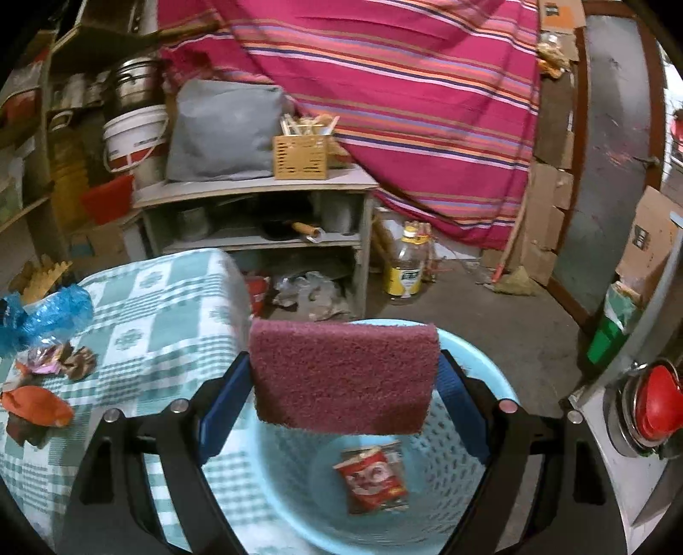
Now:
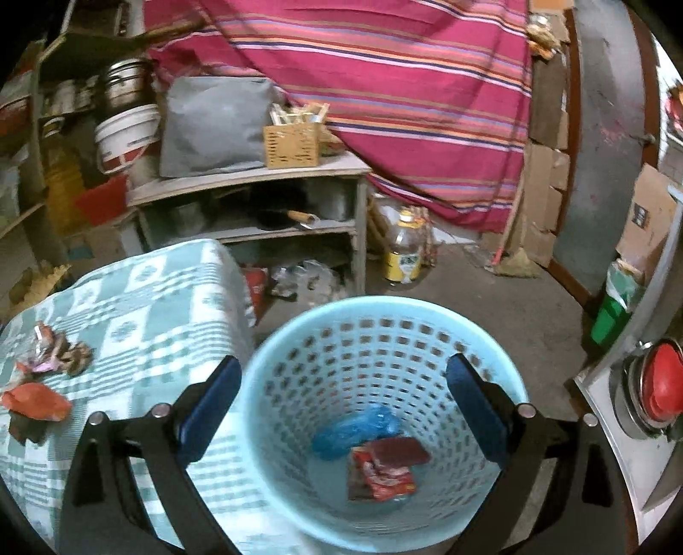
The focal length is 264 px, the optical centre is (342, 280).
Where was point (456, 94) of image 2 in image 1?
[464, 111]
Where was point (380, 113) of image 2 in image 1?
[389, 127]
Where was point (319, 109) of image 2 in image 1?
[329, 121]
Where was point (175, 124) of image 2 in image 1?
[183, 127]
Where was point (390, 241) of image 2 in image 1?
[392, 256]
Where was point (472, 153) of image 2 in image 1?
[478, 170]
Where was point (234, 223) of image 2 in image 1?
[239, 230]
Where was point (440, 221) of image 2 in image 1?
[443, 237]
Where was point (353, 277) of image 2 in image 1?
[354, 289]
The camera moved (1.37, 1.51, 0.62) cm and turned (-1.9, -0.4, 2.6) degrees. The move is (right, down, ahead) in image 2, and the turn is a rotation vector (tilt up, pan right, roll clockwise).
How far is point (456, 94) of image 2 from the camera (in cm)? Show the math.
In image 1: (464, 111)
Lens distortion: too large to triangulate
Estimated depth ≈ 84.5 cm
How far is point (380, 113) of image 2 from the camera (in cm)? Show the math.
In image 1: (389, 127)
Lens distortion: too large to triangulate
Estimated depth ≈ 87.8 cm
